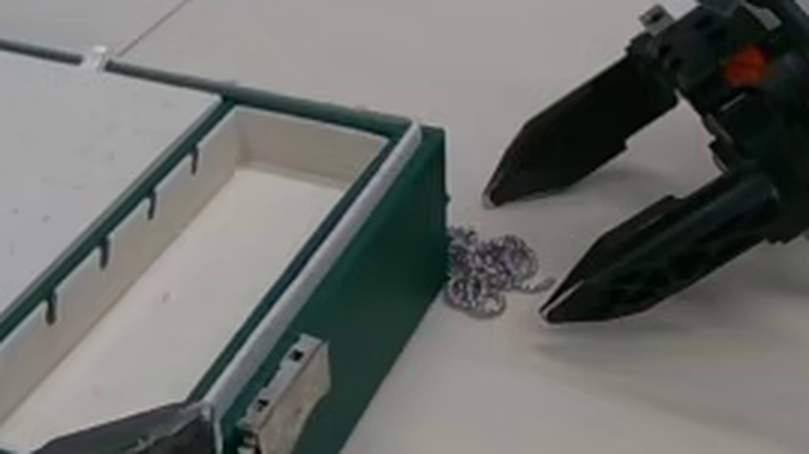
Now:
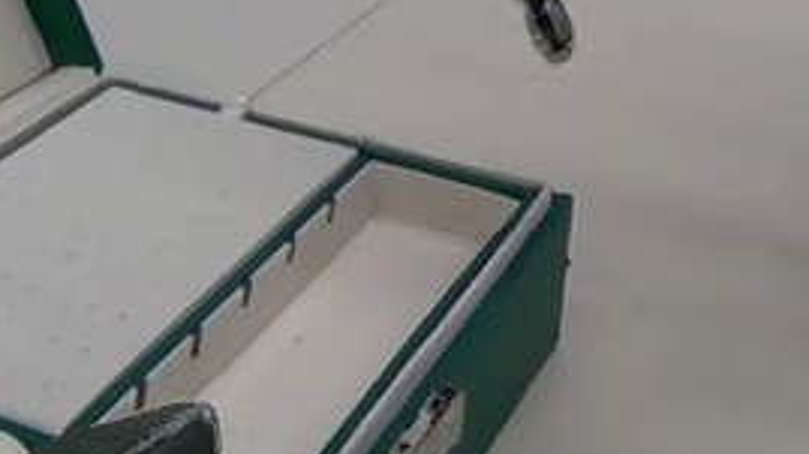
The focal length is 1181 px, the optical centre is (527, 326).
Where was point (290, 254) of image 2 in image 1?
[150, 209]
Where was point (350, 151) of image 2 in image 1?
[214, 98]
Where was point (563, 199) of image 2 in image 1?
[435, 134]
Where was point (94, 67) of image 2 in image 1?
out of view
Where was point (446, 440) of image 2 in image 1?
[312, 393]
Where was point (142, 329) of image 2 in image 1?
out of view
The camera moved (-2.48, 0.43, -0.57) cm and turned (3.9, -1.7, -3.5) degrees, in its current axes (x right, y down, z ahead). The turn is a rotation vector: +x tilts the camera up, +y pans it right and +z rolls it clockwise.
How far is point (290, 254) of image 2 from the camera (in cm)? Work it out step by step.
Match in image 1: (150, 209)
Lens distortion: small
Corrected for the turn = (150, 209) rotated by (-3.9, 1.7, 3.5) degrees = (195, 269)
Shift in x = 195 - 290 = -95 px
Pixels from centre = 195 - 527 = -332 px
Depth = (focal length * move right - pixels from centre * move ahead) / shift = (1181 * (-2.48) - (-332) * (-0.57)) / (-95) = (-2928.88 - 189.24) / (-95) = -3118.12 / (-95) = 32.8 cm
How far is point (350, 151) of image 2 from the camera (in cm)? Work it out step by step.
Match in image 1: (214, 98)
Lens distortion: small
Corrected for the turn = (214, 98) rotated by (-3.9, 1.7, 3.5) degrees = (266, 165)
Shift in x = 266 - 350 = -84 px
Pixels from centre = 266 - 527 = -261 px
Depth = (focal length * move right - pixels from centre * move ahead) / shift = (1181 * (-2.48) - (-261) * (-0.57)) / (-84) = (-2928.88 - 148.77) / (-84) = -3077.65 / (-84) = 36.6 cm
